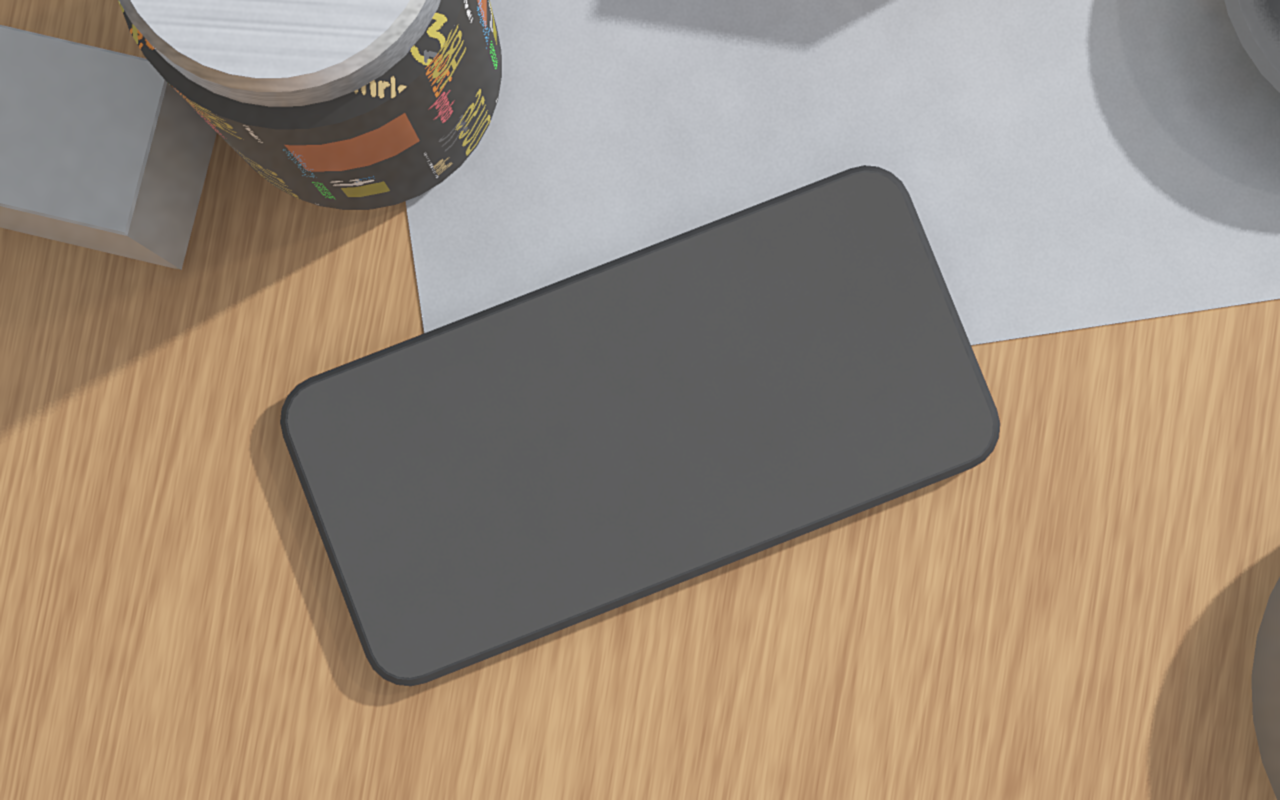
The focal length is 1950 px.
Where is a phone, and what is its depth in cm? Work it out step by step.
Position in the image: (638, 425)
Edge pixels: (325, 546), (952, 300)
Apparent size = √((952 - 325)² + (546 - 300)²) = 674 px
Real size ≈ 15.1 cm
Depth = focal length · real size / apparent size = 1950 · 15.1 / 674 = 43.7 cm
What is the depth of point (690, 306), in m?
0.439
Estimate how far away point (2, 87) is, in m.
0.403
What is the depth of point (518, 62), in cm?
45.2
